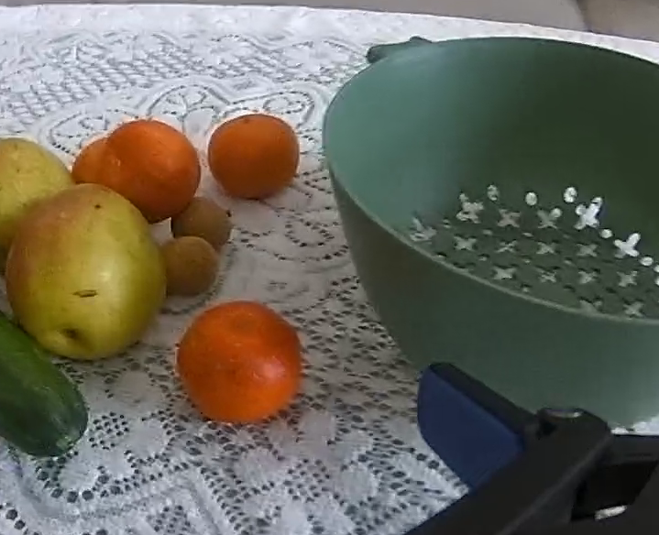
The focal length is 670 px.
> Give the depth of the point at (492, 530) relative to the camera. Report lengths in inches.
2.7 in
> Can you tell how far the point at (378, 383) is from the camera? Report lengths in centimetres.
26.1 cm
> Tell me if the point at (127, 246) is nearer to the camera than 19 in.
yes
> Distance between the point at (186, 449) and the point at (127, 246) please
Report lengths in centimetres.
7.8 cm
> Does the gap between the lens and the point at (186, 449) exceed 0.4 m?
no
